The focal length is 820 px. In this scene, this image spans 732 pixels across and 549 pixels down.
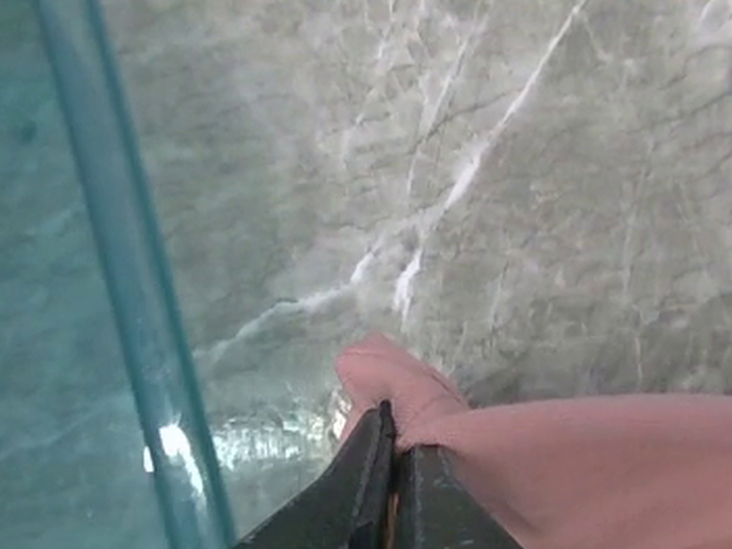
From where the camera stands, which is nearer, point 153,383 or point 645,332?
point 153,383

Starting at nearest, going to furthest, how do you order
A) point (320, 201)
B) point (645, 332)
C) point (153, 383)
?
point (153, 383) < point (645, 332) < point (320, 201)

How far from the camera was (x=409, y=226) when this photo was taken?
275 millimetres

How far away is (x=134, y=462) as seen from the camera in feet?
0.889

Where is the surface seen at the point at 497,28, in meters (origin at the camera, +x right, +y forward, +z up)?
(0.046, 0.284, 0.084)

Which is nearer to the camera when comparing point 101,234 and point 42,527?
point 101,234

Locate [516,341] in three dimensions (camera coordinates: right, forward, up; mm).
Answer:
(49, 263, -22)

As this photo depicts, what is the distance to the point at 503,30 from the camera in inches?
11.15

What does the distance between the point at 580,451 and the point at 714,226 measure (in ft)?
0.294

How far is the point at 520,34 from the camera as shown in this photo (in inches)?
11.10

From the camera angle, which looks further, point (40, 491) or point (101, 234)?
point (40, 491)

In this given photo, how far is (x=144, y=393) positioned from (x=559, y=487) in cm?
12.1

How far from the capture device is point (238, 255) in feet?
0.920

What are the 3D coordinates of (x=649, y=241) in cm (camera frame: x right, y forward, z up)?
(9.3, 26.3, 1.1)

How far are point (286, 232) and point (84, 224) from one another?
7.0 centimetres

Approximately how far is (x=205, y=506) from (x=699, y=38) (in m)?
0.218

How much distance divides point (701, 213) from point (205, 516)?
0.597 feet

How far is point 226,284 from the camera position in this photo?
279 millimetres

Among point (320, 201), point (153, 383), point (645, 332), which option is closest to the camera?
point (153, 383)

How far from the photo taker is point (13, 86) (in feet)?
0.990

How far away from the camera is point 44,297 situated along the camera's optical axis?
0.286 m

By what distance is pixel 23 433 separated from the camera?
27.8cm

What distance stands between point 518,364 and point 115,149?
13.6 cm
